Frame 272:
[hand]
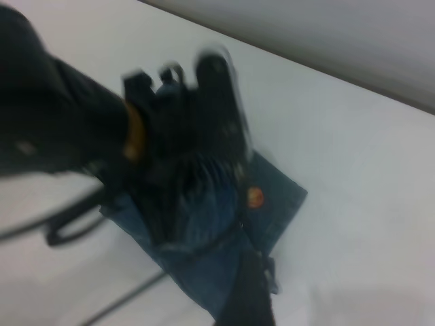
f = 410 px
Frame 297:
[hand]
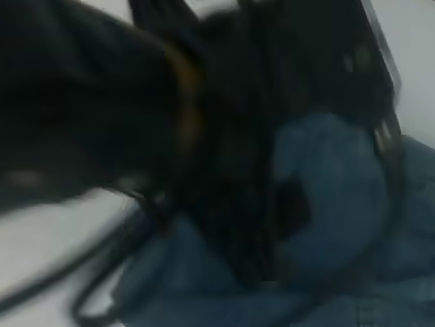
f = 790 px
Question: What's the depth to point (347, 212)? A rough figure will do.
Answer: 51 centimeters

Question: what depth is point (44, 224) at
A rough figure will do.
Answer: 65 centimeters

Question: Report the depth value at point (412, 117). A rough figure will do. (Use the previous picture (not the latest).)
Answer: 52 centimeters

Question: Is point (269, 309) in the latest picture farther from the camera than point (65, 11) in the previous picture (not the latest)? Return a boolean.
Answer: false

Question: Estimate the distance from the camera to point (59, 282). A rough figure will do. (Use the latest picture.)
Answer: 62 centimeters

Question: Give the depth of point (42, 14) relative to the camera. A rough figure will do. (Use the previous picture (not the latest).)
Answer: 67 centimeters

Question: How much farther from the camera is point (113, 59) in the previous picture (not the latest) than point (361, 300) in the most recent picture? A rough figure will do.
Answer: 11 centimeters

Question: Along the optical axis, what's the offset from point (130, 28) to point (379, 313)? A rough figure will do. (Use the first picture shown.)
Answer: -16 centimeters

